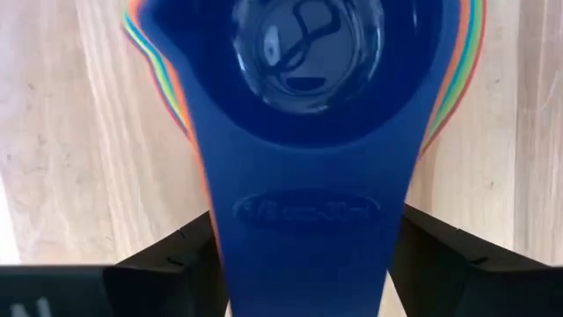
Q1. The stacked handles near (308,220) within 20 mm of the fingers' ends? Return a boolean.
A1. False

